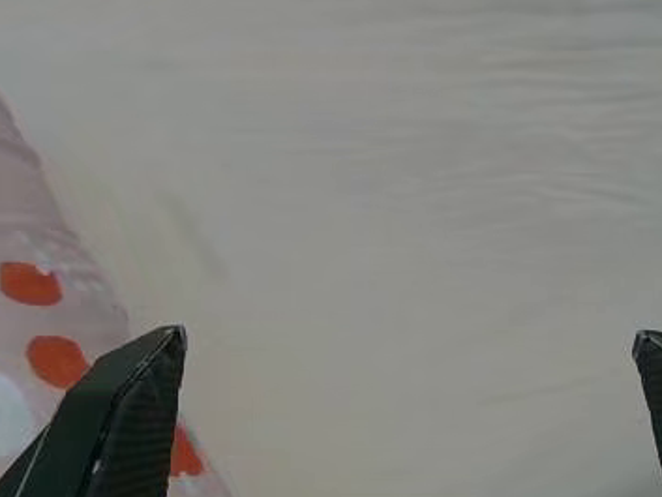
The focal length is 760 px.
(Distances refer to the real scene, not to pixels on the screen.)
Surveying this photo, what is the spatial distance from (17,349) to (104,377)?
154mm

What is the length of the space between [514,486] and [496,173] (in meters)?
0.269

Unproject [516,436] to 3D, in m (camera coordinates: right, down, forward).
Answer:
(0.090, 0.091, 0.365)

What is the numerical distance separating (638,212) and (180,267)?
304 millimetres

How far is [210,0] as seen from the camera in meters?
0.808

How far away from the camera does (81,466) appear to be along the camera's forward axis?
0.257ft

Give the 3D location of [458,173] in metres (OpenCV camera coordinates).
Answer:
(0.094, -0.055, 0.562)

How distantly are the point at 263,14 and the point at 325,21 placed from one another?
0.066 meters

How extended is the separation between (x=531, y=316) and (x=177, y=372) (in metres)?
0.346

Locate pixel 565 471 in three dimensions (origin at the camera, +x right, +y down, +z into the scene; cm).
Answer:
(11.0, 10.5, 35.4)

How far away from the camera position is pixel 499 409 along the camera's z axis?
377mm

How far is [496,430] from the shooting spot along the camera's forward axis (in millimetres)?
368

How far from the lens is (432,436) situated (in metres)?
0.367

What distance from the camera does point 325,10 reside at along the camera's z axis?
2.596 ft

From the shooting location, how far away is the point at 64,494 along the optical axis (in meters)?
0.075

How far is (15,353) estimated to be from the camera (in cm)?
22.9

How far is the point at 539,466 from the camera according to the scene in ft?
1.166
